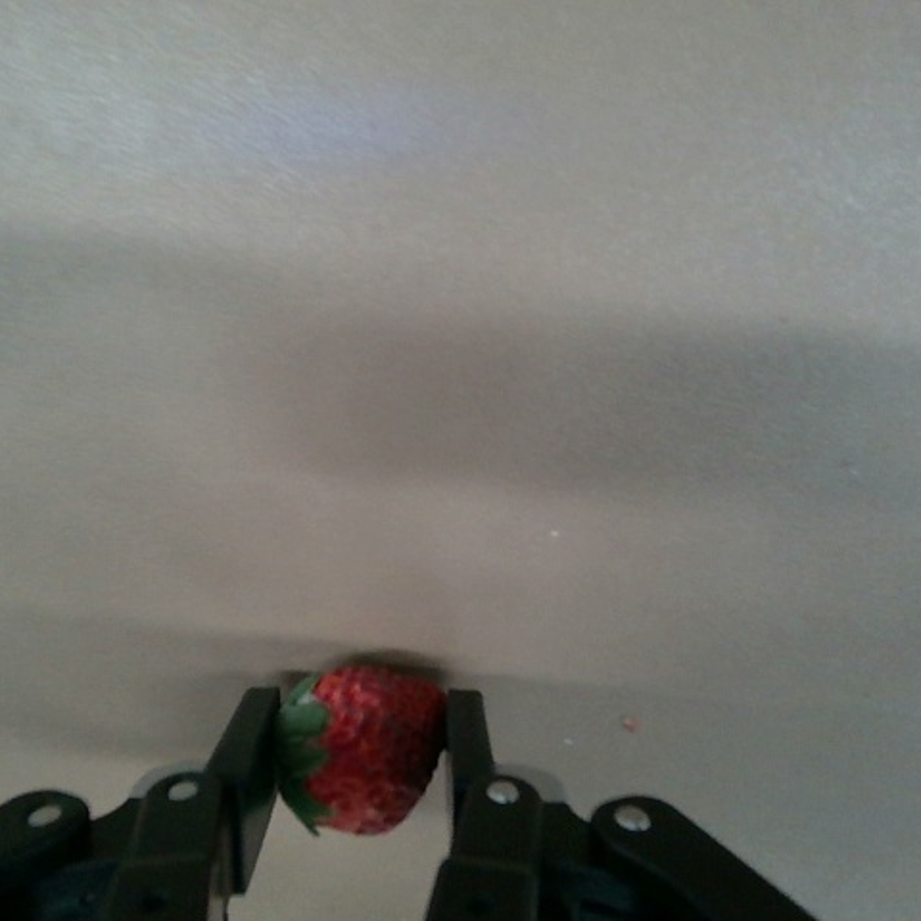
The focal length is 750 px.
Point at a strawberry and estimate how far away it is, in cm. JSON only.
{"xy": [361, 728], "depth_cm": 14.2}
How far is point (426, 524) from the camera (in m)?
0.156
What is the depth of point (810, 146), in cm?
13.4
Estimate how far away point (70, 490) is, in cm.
15.5
